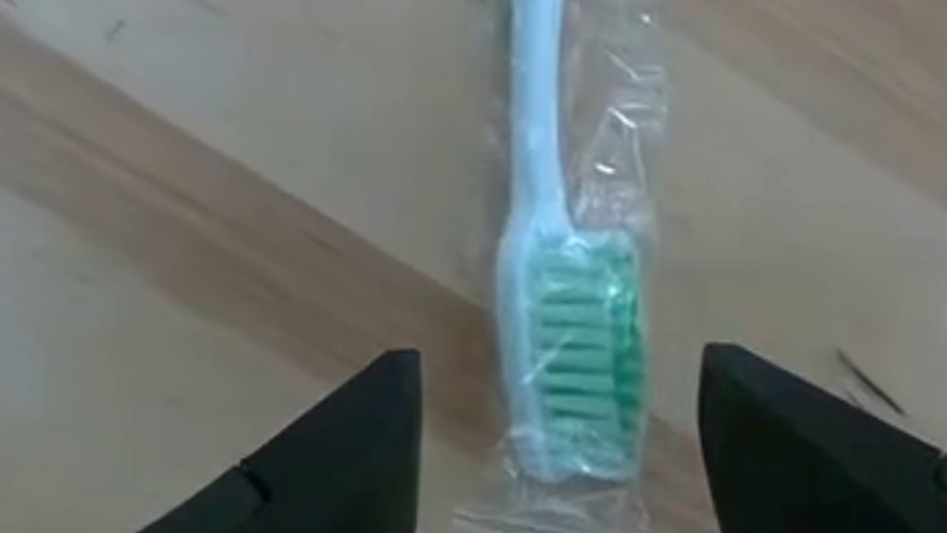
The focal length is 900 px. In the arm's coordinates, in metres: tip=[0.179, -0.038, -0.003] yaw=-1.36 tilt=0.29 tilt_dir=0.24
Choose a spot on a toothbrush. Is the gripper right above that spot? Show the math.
Toothbrush: pixel (567, 272)
Spot straight below the gripper: (577, 394)
Offset right in the picture ≈ -0.002 m
Offset up in the picture ≈ 0.015 m
Picture right, in the arm's axes = (cos(yaw), sin(yaw)) = (cos(-1.36), sin(-1.36)) = (0.209, -0.978)
Picture up, in the arm's axes = (-sin(yaw), cos(yaw)) = (0.978, 0.209)
Move = offset right * picture right + offset up * picture up = -0.002 * (0.209, -0.978) + 0.015 * (0.978, 0.209) = (0.014, 0.005) m
New position = tip + move = (0.179, -0.038) + (0.014, 0.005) = (0.193, -0.033) m
Distance to move = sqrt(0.014^2 + 0.005^2) = 0.015 m
Lined up (within 0.02 m)? 0.015 < 0.02, so yes
